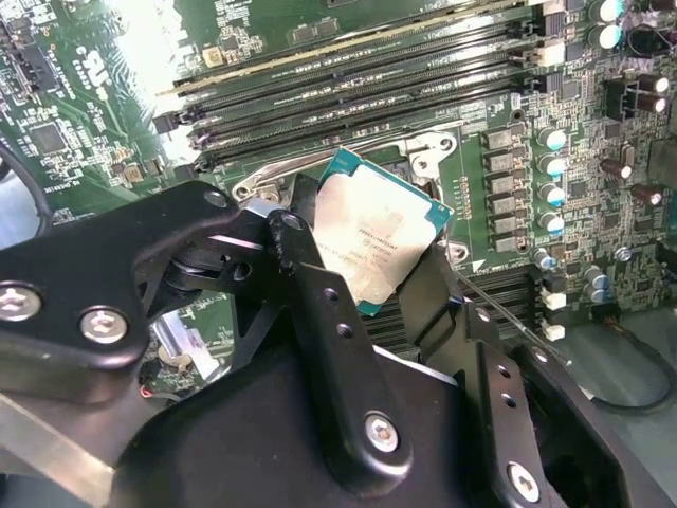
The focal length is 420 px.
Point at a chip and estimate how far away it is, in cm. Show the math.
Pixel: (46, 137)
Endpoints: (41, 126), (53, 151)
Size in the image = √((53 - 41)² + (151 - 126)²) = 28 px
Actual size ≈ 1.1 cm
Distance from the camera = focal length × actual size / size in the image = 420 × 1.1 / 28 = 16.5 cm
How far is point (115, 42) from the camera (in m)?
0.165
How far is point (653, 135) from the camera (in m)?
0.185
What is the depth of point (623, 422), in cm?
18.5
